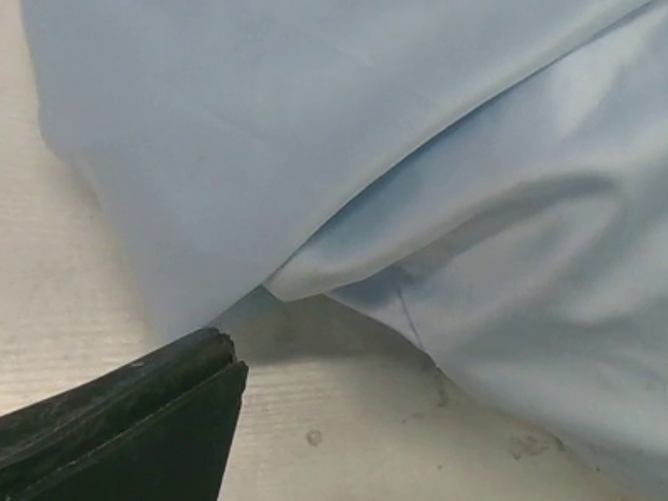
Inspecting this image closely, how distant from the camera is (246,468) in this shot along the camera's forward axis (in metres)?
0.310

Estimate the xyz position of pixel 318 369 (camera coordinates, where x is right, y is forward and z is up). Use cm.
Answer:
(-0.6, 32.8, -5.3)

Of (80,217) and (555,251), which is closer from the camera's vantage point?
(555,251)

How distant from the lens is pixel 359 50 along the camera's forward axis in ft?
0.700

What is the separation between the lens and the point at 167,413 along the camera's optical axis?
12.1cm

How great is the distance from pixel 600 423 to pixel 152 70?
0.611ft

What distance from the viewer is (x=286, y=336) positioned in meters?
0.330

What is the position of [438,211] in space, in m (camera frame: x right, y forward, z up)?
(0.030, 0.202, 0.011)

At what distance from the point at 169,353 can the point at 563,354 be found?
13.3cm

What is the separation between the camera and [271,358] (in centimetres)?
32.6

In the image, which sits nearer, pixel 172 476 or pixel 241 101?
pixel 172 476

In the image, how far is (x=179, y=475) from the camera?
0.409ft

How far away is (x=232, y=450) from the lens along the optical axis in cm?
31.2

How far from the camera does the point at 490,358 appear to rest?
0.228 m

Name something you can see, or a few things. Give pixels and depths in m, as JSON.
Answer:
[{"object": "bulging pillowcase", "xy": [571, 104], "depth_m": 0.189}]

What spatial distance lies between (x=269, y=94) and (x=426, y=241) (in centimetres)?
6.6

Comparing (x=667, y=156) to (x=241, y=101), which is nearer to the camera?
(x=667, y=156)
